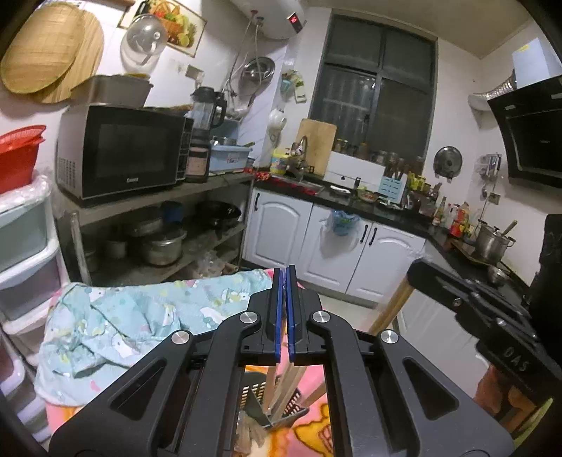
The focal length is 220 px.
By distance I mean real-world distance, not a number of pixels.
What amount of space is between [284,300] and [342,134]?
2016mm

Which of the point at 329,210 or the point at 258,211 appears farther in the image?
the point at 258,211

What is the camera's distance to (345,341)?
0.063 m

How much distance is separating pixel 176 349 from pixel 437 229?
5.917 feet

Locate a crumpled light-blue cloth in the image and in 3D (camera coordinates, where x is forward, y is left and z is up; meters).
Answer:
(141, 316), at (0.376, 0.310, -0.206)

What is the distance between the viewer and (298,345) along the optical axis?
67 millimetres

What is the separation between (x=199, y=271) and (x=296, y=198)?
756 mm

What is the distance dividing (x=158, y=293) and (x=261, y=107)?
1.545 meters

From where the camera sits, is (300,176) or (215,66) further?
(300,176)

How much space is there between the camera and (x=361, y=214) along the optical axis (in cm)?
131.0

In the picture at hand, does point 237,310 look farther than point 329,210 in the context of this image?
No

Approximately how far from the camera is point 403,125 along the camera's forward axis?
160.4cm

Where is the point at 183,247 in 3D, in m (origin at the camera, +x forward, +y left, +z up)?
(1.037, 0.498, -0.119)

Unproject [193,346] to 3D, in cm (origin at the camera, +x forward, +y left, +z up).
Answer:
(6.3, 3.1, -4.3)

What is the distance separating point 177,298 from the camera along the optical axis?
19.86 inches

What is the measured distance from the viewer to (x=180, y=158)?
74.7 centimetres

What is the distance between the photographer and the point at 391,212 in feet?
4.731

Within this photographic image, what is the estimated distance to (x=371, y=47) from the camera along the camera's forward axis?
1.486 meters

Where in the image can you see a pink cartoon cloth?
[309, 432]
